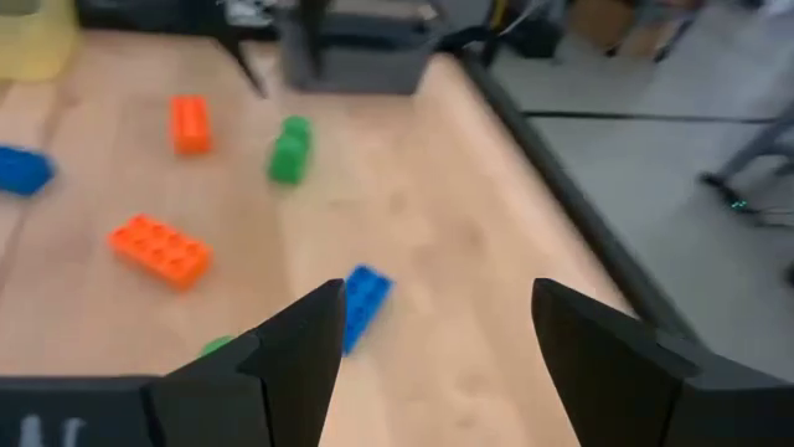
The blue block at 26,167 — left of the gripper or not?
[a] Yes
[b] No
a
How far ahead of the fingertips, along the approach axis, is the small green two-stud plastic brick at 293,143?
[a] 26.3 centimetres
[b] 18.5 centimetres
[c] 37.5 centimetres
a
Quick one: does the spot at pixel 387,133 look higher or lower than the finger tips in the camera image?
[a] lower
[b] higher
b
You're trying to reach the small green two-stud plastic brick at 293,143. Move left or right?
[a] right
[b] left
b
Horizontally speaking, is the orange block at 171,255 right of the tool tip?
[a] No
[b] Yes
a
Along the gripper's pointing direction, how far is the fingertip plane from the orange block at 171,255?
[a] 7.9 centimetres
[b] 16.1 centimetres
b
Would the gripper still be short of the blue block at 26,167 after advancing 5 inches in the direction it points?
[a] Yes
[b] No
a
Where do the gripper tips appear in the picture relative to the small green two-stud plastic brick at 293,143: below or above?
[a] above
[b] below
b
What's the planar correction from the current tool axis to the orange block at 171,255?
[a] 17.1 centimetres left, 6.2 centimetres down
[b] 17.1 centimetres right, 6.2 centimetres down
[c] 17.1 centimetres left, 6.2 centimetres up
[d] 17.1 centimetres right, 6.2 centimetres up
a
